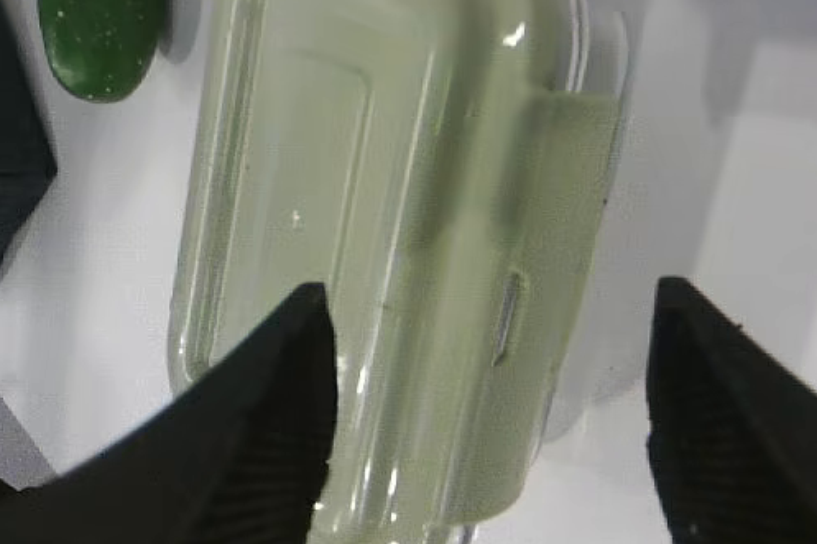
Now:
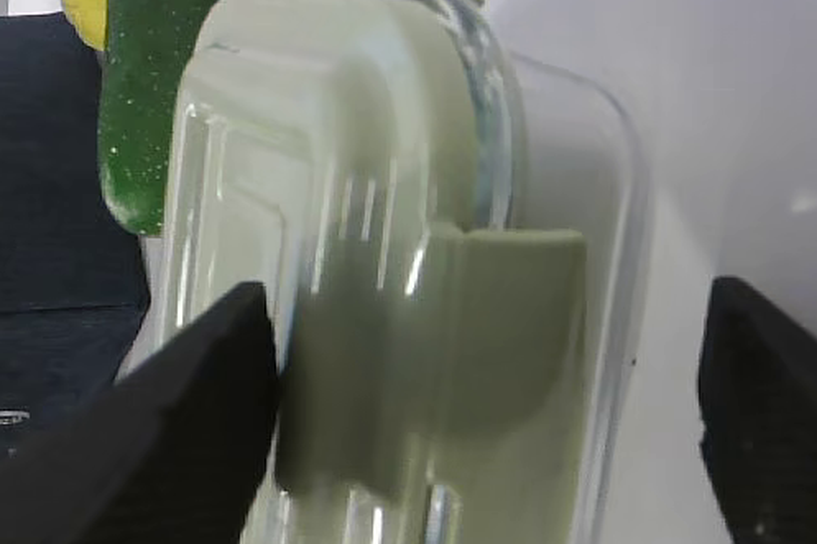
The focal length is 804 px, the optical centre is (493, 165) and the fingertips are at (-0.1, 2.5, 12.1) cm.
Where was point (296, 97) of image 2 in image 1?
out of view
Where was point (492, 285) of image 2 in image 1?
[563, 130]
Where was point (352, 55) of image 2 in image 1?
out of view
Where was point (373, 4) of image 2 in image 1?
out of view
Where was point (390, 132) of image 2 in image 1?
[492, 14]
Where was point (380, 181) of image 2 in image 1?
[481, 51]
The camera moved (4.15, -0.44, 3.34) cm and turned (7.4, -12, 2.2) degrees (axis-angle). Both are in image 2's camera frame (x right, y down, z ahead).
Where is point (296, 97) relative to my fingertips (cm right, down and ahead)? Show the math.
Same point in image 1: out of view, so can't triangulate
Depth ≈ 11.6 cm
Right of the camera = (x - centre x) × depth / focal length = (296 - 493) × 11.6 / 804 = -2.8 cm
Down from the camera = (y - centre y) × depth / focal length = (97 - 165) × 11.6 / 804 = -1.0 cm
Offset = (right, down, depth) - fingertips = (-2.8, -1.0, 11.6) - (-0.1, 2.5, 12.1) = (-2.7, -3.5, -0.5) cm
Is that point where the fingertips would close? no
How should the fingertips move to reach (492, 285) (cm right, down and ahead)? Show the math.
Same point in image 1: (563, 130)
Lens distortion: small
Without the rotation = (563, 130) rotated by (-7.4, 12, -2.2) degrees = (740, 229)
Parallax in x = 740 - 492 = 248 px
Pixels from centre = 740 - 493 = 247 px
Depth = (focal length × move right - pixels from centre × move ahead) / parallax = (804 × 4.15 - 247 × 3.34) / 248 = (3336.6 - 824.98) / 248 = 2511.62 / 248 = 10.1 cm
Right of the camera = (x - centre x) × depth / focal length = (492 - 493) × 10.1 / 804 = 0.0 cm
Down from the camera = (y - centre y) × depth / focal length = (285 - 165) × 10.1 / 804 = 1.5 cm
Offset = (right, down, depth) - fingertips = (0.0, 1.5, 10.1) - (-0.1, 2.5, 12.1) = (0.1, -1.0, -2.0) cm
Is that point where the fingertips would close? maybe
